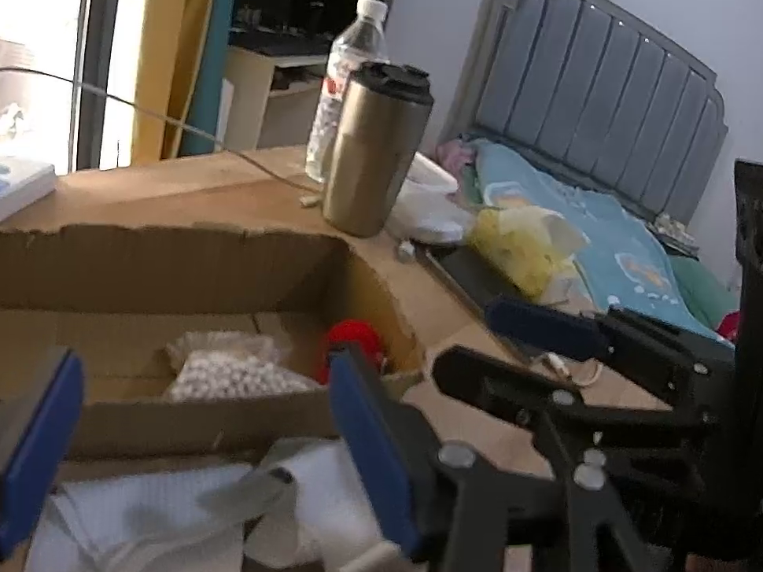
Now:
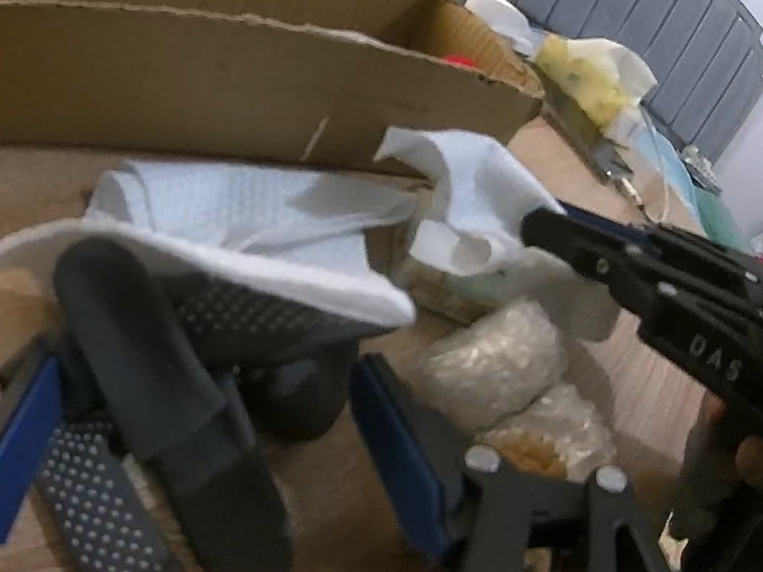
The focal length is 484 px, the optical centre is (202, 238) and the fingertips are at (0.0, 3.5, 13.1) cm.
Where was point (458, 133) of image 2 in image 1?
[321, 447]
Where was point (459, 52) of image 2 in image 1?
[360, 313]
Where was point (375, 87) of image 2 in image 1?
[260, 409]
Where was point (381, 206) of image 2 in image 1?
[259, 498]
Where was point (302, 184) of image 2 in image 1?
[205, 483]
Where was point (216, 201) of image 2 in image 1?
[131, 511]
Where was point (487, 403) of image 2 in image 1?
out of view
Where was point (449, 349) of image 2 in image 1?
out of view
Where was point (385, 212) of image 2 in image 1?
[262, 504]
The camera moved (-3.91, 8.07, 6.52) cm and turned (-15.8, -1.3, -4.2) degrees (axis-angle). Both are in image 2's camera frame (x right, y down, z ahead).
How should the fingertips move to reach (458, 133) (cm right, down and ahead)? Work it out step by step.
Same point in image 1: (321, 447)
Lens distortion: too large to triangulate
Depth by eye ≈ 15.9 cm
Right of the camera ≈ 9.6 cm
Down from the camera ≈ -3.9 cm
From the fingertips = (right, down, depth) - fingertips = (9.6, -3.9, 15.9) - (0.0, 3.5, 13.1) = (9.6, -7.4, 2.8) cm
Between the fingers? no
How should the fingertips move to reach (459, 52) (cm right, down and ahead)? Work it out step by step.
Same point in image 1: (360, 313)
Lens distortion: too large to triangulate
Depth by eye ≈ 24.3 cm
Right of the camera ≈ 15.3 cm
Down from the camera ≈ -11.1 cm
From the fingertips = (right, down, depth) - fingertips = (15.3, -11.1, 24.3) - (0.0, 3.5, 13.1) = (15.3, -14.6, 11.2) cm
Between the fingers? no
